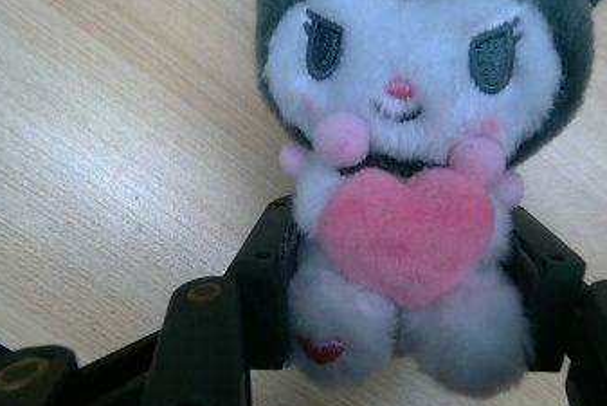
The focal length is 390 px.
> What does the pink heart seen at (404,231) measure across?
0.024m.
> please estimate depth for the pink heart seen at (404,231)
0.059m.
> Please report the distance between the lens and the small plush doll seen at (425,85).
0.059m.
